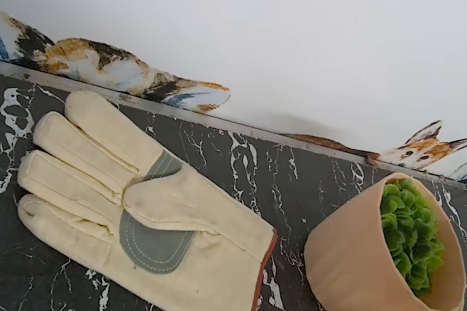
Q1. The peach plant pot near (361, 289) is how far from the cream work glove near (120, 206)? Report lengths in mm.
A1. 232 mm

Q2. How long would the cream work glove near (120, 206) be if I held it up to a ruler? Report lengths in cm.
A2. 24.2 cm

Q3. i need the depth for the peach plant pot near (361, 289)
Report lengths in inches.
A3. 14.9 in

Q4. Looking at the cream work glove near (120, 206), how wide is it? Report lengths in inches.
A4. 5.0 in

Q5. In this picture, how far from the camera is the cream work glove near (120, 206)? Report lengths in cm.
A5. 35.1 cm

